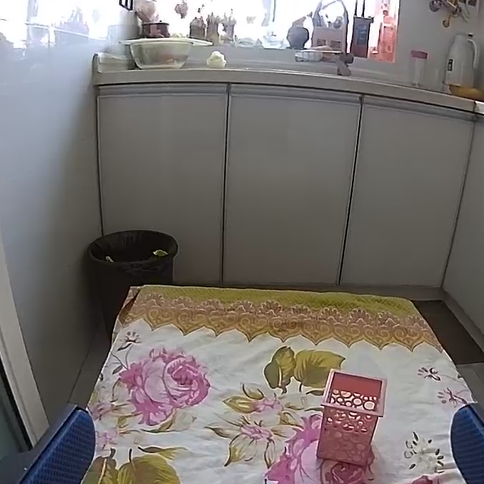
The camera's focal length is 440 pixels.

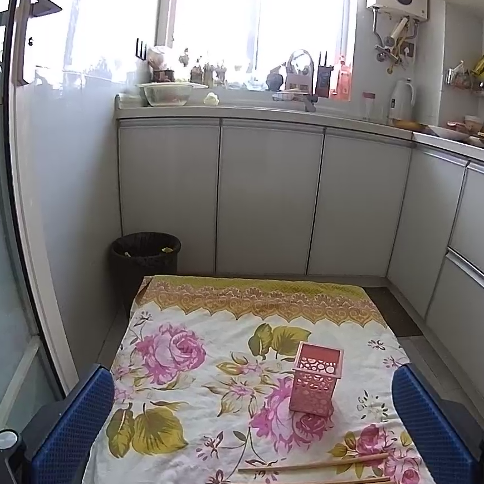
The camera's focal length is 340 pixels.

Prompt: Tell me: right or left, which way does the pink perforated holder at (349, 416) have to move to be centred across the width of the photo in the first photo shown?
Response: Left

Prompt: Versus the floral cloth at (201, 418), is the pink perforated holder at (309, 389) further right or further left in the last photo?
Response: Right

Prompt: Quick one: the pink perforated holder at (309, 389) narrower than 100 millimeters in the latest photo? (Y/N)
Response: Y

